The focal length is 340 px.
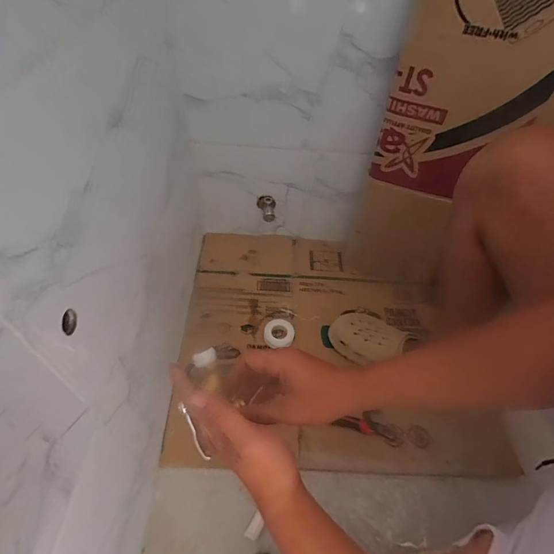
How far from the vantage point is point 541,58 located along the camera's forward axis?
1.784 ft

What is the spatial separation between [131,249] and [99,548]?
36.2 centimetres

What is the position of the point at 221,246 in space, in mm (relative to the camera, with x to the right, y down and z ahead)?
(-151, -83, 932)

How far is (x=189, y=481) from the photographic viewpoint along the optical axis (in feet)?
1.928

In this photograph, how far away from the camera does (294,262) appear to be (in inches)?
37.00

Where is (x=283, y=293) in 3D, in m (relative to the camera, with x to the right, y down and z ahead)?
(0.017, 0.043, 0.869)

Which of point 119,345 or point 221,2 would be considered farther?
point 221,2

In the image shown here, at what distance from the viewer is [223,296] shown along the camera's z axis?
2.759ft

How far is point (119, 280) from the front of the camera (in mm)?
425

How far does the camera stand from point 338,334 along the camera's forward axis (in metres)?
0.750

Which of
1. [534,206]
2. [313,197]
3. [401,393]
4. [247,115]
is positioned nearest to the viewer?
[401,393]

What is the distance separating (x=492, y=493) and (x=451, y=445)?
9.1 centimetres

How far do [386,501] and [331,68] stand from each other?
2.604 feet

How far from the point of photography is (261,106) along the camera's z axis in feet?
2.312

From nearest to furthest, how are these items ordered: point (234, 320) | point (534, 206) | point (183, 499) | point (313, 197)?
point (534, 206) → point (183, 499) → point (234, 320) → point (313, 197)

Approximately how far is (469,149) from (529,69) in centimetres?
14.1

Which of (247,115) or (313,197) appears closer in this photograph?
(247,115)

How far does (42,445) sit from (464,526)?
2.070 ft

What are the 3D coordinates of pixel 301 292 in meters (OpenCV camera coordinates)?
(0.064, 0.039, 0.879)

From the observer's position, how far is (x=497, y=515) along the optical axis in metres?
0.576

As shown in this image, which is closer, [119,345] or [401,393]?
[401,393]

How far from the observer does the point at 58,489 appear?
0.316 meters

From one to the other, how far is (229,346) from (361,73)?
620mm
